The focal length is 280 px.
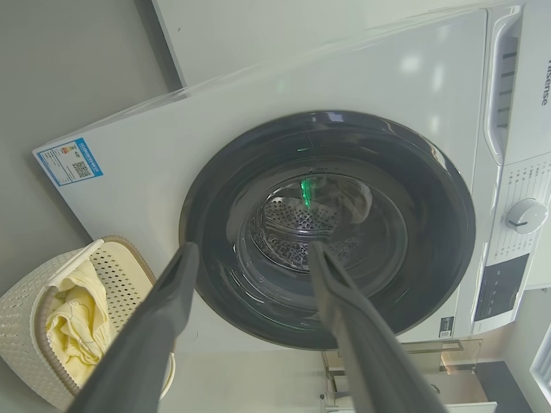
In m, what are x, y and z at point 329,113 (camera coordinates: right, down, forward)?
(0.072, -0.125, 0.393)

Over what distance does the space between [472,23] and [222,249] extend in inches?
18.83

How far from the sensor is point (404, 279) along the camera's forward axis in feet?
1.680

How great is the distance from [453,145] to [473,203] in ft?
0.359

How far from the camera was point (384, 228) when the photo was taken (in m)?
0.510

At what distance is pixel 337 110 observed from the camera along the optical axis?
397 millimetres

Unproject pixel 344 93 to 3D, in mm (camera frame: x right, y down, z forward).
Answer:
(91, -151, 394)

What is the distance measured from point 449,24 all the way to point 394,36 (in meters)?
0.067

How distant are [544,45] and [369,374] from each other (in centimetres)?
51.4

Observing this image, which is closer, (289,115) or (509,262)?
(289,115)

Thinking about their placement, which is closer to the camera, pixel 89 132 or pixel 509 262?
pixel 89 132

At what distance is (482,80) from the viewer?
39.1 cm

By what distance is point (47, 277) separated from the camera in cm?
33.3

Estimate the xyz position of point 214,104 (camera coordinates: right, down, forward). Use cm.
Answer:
(-8.6, -14.4, 39.7)

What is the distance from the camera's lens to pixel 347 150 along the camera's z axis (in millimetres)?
413

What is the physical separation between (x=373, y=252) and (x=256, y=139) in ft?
1.011

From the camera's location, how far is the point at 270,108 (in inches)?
15.73

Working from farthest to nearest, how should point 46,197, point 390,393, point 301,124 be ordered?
point 46,197 > point 301,124 > point 390,393

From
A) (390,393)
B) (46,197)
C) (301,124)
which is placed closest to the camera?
(390,393)

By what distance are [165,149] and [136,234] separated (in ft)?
0.580

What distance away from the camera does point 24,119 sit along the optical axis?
18.26 inches

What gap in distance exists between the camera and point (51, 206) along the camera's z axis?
0.502m
